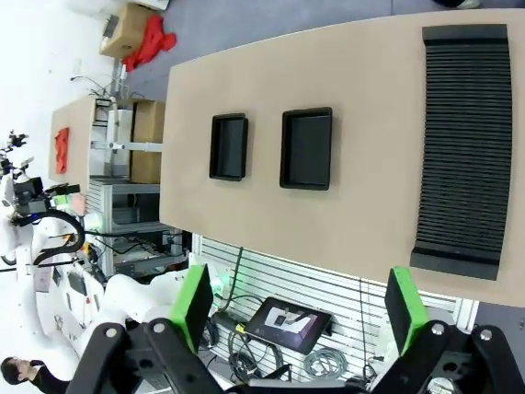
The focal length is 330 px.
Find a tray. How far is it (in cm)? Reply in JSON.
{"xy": [305, 166], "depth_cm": 80.3}
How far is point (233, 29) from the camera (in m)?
2.183
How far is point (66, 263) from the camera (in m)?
2.161
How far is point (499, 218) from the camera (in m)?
0.527
